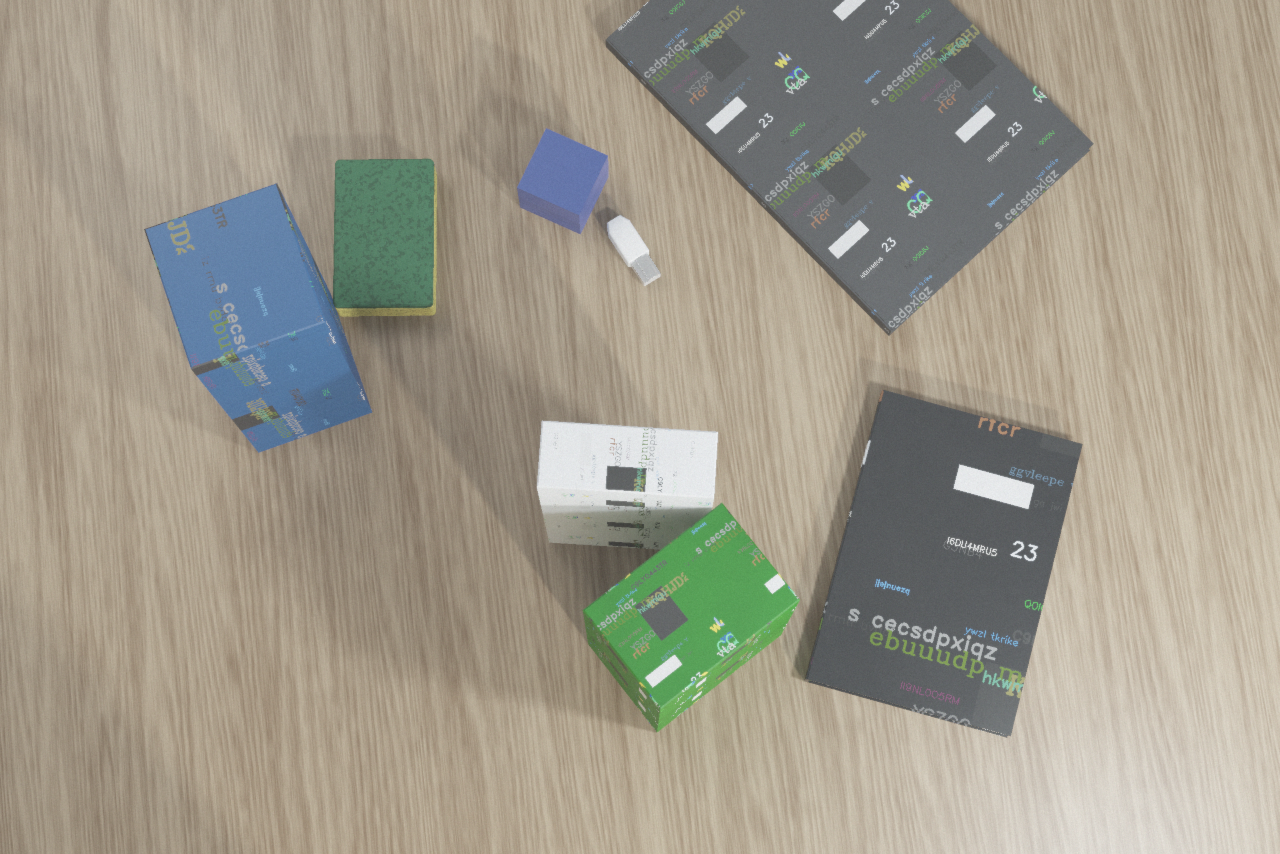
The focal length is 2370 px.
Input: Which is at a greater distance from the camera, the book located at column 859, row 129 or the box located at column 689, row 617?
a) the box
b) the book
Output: b
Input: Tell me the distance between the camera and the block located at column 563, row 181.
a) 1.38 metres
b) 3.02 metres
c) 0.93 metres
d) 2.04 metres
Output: a
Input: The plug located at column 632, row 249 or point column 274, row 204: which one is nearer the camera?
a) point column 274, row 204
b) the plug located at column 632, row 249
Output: a
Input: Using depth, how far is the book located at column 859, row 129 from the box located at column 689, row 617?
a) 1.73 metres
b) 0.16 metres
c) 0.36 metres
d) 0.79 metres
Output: c
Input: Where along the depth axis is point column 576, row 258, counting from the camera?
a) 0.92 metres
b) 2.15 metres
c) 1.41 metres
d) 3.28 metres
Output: c
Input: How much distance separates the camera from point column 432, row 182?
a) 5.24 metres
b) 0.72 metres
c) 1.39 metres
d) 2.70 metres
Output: c
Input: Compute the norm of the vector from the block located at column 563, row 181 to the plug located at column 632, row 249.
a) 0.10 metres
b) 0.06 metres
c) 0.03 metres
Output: b
